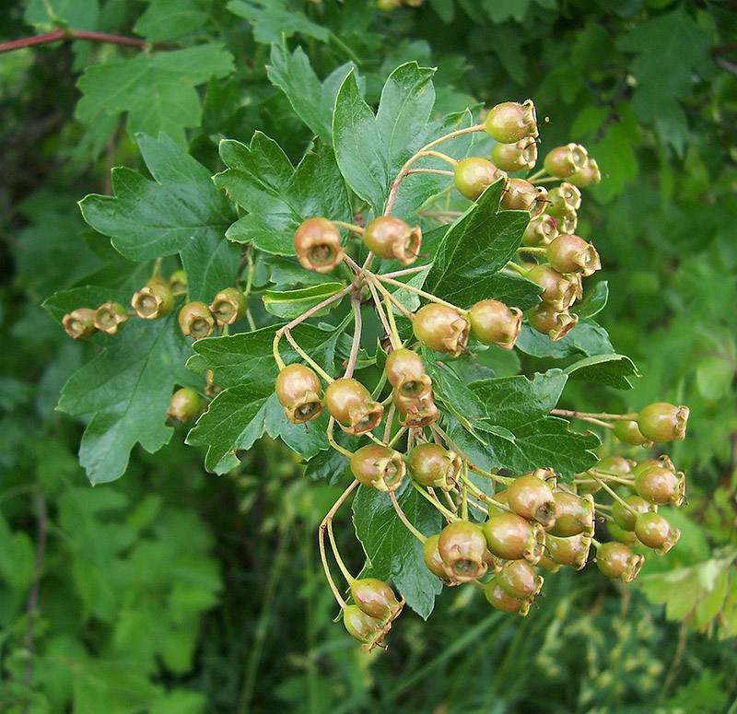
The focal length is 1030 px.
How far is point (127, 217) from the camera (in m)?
0.20
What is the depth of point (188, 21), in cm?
24.1
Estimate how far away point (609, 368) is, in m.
0.19
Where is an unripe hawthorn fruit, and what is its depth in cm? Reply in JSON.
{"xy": [514, 537], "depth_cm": 16.2}
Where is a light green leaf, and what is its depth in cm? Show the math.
Position in the image: (152, 89)
Edges: (76, 106), (231, 71)
Span in pixels = √((231 - 76)² + (106 - 71)²) = 159 px
Real span ≈ 3.6 cm
Distance = focal length · real span / span in pixels = 1030 · 3.6 / 159 = 23.3 cm
